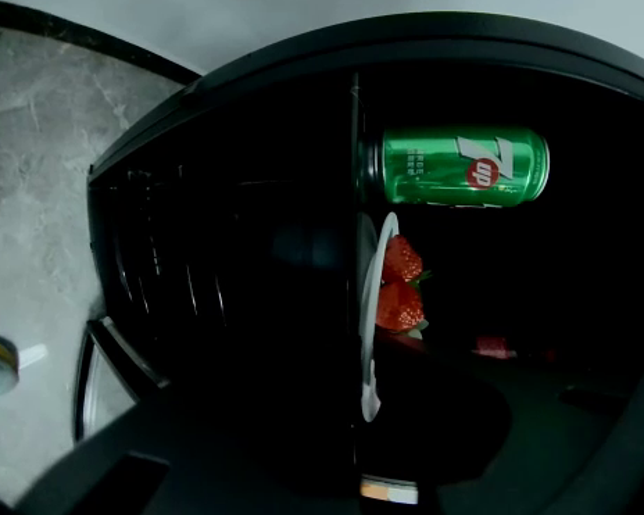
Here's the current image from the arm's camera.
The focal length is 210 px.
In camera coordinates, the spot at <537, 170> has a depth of 7.7 cm.
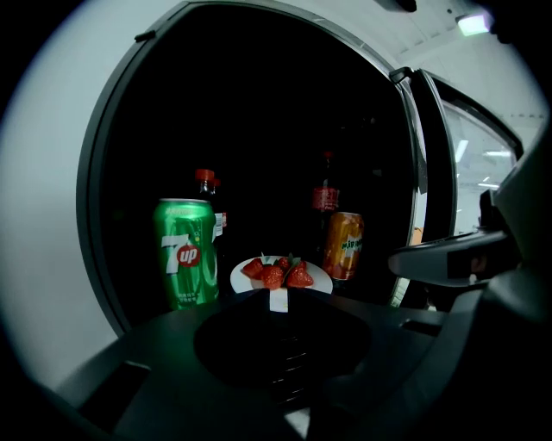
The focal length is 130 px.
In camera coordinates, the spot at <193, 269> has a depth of 9.9 cm.
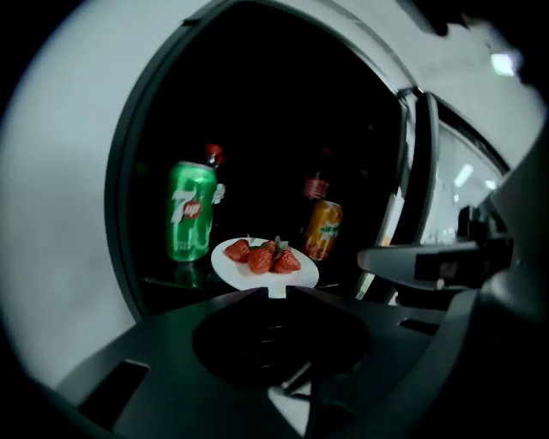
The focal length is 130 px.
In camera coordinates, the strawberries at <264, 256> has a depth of 14.8 cm.
